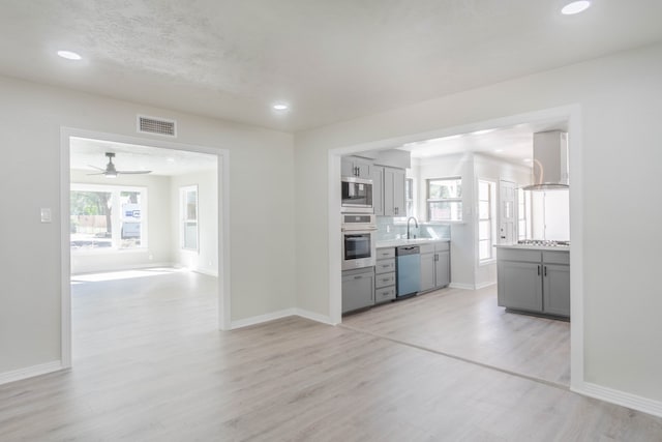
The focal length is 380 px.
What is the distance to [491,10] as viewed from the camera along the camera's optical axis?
2.17 m

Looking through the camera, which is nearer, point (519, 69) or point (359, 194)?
point (519, 69)

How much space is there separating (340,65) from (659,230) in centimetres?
254

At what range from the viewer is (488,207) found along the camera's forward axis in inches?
303

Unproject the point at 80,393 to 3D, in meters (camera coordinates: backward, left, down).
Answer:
(-2.94, 1.95, 1.34)

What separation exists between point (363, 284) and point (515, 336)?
6.60 ft

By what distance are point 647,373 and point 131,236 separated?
10.8m

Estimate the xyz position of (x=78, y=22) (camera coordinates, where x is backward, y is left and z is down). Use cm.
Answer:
(-226, 151, -118)

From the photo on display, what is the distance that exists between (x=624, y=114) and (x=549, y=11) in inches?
42.2

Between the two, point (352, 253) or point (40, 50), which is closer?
point (40, 50)

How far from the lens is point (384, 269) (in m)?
5.75

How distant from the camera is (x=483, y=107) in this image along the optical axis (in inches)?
133

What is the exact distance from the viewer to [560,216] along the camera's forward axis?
9.33m

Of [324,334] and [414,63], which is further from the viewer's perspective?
[324,334]

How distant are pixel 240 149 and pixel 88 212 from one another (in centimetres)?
700

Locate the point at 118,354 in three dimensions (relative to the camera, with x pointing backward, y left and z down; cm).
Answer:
(-379, 213, 134)

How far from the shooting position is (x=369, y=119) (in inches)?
173

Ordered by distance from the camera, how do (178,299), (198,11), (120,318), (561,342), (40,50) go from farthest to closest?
1. (178,299)
2. (120,318)
3. (561,342)
4. (40,50)
5. (198,11)

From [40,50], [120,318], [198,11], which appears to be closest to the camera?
[198,11]

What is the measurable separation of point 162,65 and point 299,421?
9.09ft

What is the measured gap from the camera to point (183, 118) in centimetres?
422

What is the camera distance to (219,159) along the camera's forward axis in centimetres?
462

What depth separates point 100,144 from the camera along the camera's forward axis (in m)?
6.27
